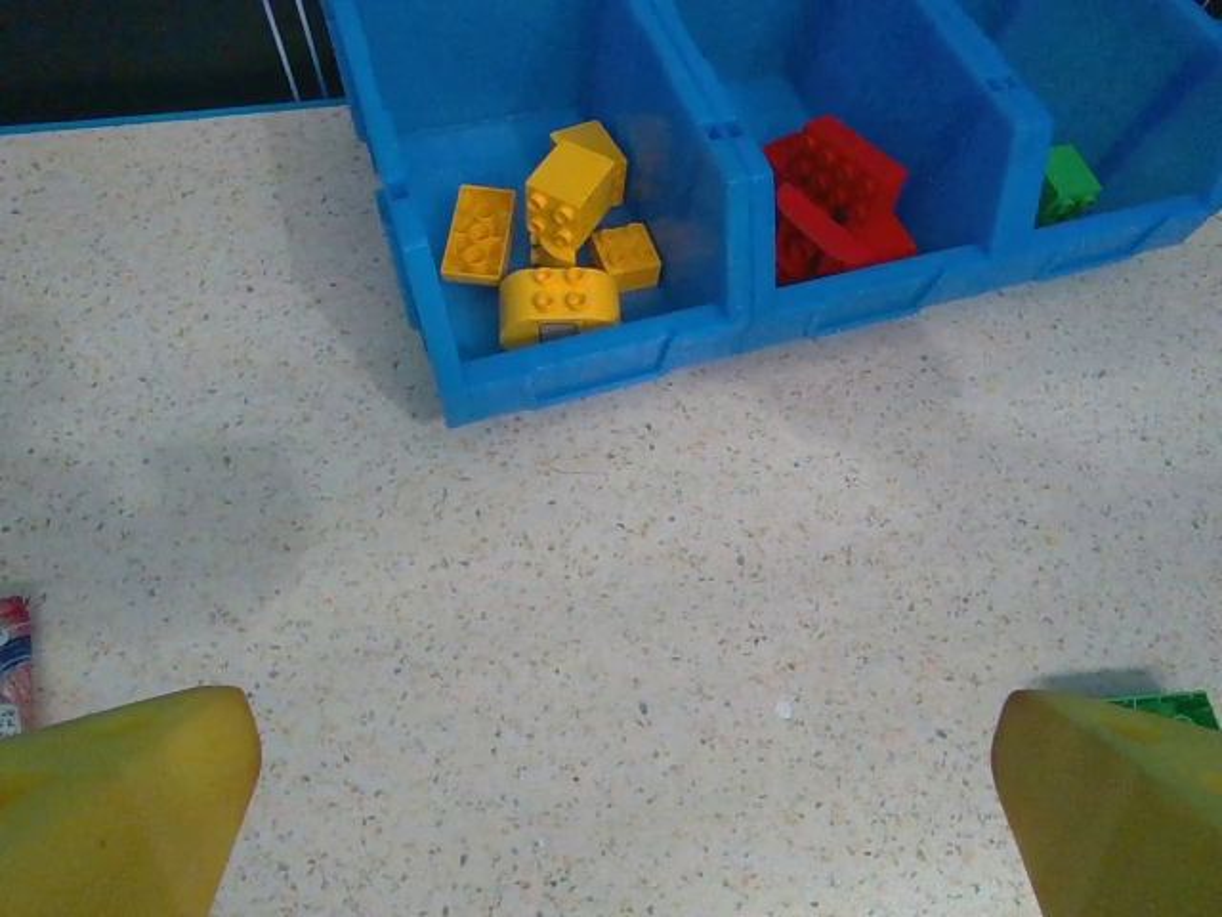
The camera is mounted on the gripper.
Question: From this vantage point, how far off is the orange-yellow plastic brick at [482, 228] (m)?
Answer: Roughly 0.412 m from the viewpoint.

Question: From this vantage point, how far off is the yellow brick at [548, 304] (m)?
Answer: Roughly 0.368 m from the viewpoint.

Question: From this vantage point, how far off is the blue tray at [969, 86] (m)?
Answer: Roughly 0.372 m from the viewpoint.

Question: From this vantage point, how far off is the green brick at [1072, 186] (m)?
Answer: Roughly 0.452 m from the viewpoint.

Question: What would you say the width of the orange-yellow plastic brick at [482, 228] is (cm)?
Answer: That'd be about 3.5 cm.

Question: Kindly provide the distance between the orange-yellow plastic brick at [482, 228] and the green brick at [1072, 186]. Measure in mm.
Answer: My estimate is 359 mm.

